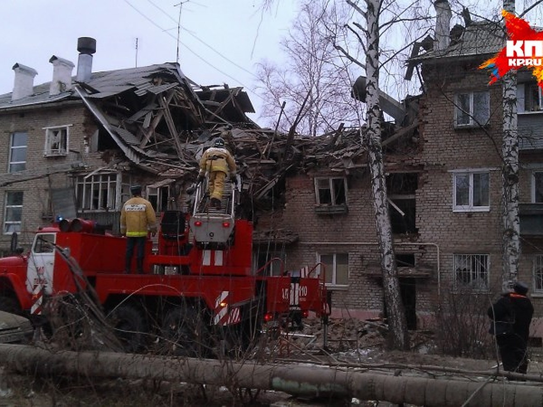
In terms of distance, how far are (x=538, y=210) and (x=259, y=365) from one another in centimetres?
1234

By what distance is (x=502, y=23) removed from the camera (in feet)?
40.2

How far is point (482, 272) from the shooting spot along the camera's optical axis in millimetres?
16656

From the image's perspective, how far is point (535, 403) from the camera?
4.86 metres

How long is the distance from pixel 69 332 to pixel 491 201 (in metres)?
13.6

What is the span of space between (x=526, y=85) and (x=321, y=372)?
14.6 m

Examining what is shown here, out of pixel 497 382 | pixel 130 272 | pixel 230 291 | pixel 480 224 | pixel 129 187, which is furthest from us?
pixel 129 187

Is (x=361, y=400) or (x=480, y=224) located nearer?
(x=361, y=400)

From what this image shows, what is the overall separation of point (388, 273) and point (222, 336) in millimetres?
6612

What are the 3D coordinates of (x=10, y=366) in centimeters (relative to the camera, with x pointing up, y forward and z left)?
(-197, 669, 315)

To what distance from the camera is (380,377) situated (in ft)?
17.9

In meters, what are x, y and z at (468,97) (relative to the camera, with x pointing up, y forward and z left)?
(3.36, 17.50, -6.21)

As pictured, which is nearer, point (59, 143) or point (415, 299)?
point (415, 299)

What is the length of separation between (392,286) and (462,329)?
1916 mm

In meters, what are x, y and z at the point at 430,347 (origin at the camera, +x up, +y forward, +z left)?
(-3.19, 12.28, -3.51)

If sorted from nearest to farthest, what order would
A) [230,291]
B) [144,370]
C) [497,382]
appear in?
[497,382]
[144,370]
[230,291]

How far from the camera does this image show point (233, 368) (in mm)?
5777

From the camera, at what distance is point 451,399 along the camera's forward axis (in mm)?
5121

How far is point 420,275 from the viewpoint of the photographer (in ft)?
54.4

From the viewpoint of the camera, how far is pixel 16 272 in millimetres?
10156

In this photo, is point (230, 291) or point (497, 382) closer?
point (497, 382)

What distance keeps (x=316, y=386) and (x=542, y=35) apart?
11703 mm

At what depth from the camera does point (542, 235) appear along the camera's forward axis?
15.6 metres
